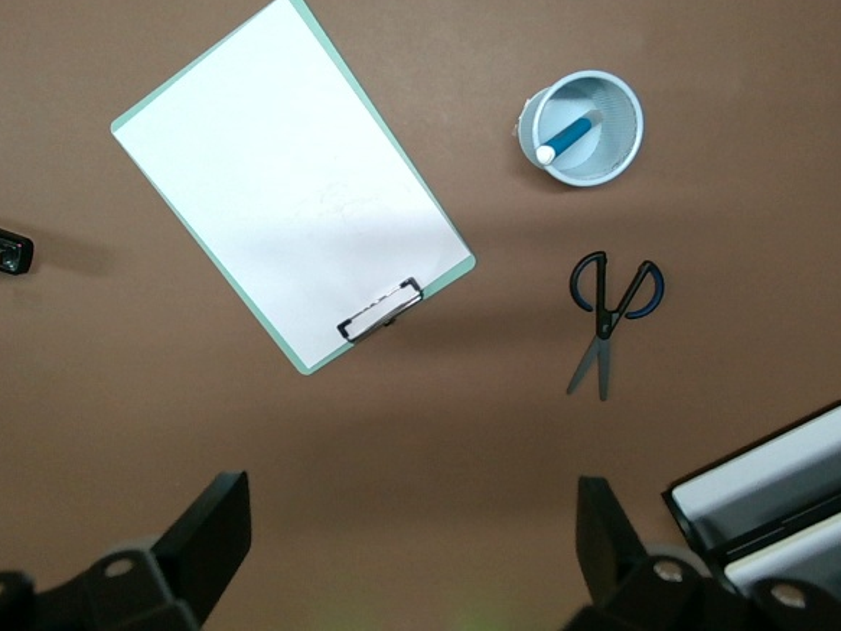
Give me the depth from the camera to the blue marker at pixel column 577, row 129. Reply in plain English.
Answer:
It's roughly 482mm from the lens.
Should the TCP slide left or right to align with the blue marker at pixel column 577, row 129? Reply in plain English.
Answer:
Right.
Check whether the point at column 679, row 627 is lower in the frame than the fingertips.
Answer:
Yes.
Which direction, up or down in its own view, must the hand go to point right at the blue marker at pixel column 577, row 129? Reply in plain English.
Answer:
Camera frame says up.
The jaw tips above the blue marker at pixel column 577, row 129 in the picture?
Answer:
No.
